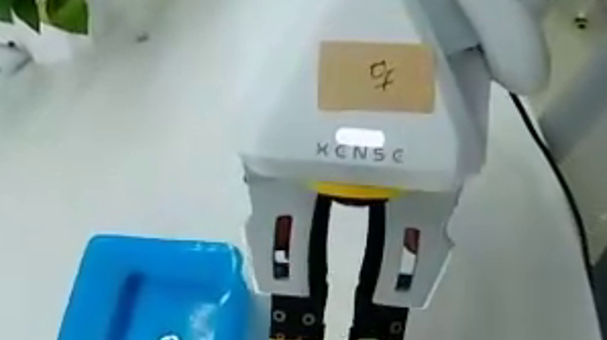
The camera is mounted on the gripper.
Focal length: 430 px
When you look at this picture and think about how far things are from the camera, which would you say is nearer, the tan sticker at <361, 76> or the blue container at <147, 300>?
tan sticker
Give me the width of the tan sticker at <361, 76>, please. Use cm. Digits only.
1.5
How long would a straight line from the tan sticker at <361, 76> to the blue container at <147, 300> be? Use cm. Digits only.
28.3
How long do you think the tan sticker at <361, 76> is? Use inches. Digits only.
1.0
